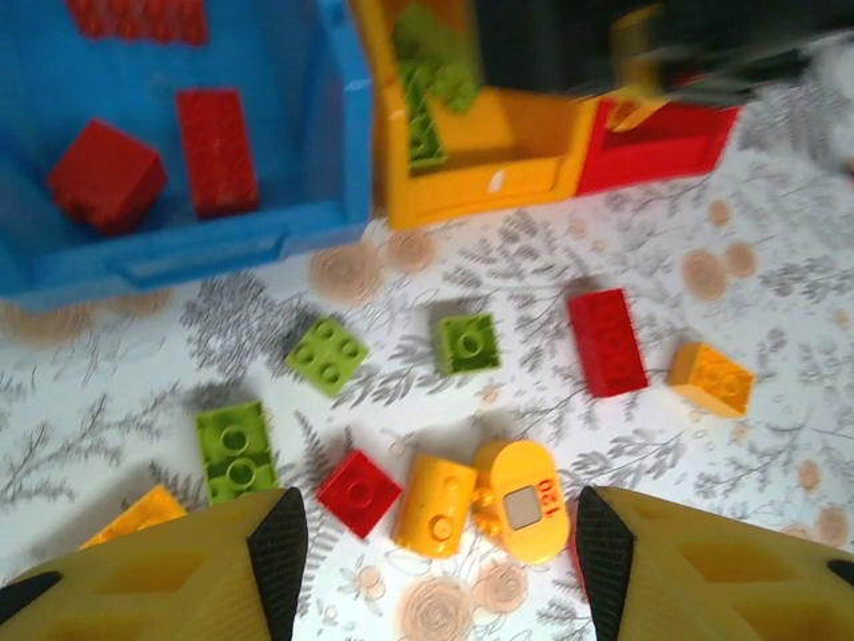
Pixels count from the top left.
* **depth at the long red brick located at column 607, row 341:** 12.5 inches
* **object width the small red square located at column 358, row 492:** 1.3 inches
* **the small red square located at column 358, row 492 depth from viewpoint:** 10.1 inches
